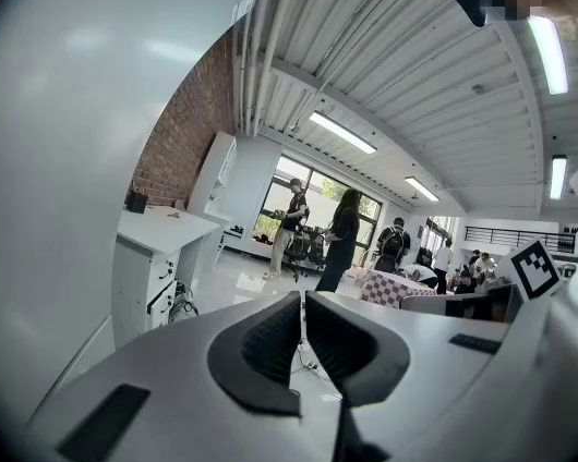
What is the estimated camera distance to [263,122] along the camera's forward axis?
10.286ft

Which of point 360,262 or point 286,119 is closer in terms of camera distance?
point 286,119

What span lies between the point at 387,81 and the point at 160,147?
2424 mm

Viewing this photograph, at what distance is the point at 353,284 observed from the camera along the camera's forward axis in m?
3.723

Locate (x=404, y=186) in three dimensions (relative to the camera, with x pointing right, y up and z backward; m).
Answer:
(3.064, 1.130, -3.705)

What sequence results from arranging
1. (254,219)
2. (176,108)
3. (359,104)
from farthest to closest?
(254,219), (359,104), (176,108)

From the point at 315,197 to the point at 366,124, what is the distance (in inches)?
93.73

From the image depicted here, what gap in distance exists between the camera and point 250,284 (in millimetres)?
2261

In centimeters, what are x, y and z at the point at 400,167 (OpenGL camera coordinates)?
(238.8, 133.0, -291.3)

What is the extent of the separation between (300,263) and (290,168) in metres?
2.293

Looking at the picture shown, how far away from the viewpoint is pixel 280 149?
3.491 m

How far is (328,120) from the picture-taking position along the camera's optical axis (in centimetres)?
191.4

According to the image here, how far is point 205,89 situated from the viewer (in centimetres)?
117.8

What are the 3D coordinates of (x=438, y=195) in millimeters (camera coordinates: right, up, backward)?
(3836, 827, -3222)

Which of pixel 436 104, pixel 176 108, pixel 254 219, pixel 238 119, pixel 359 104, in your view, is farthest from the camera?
pixel 254 219

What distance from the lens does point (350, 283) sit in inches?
148.39

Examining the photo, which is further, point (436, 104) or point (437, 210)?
point (437, 210)

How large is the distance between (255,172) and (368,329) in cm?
365.1

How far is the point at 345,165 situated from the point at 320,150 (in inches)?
30.21

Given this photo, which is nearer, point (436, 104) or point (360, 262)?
point (436, 104)

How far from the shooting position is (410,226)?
4.650 meters

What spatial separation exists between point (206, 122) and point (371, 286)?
111.39 inches

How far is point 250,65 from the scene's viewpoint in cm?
129.8
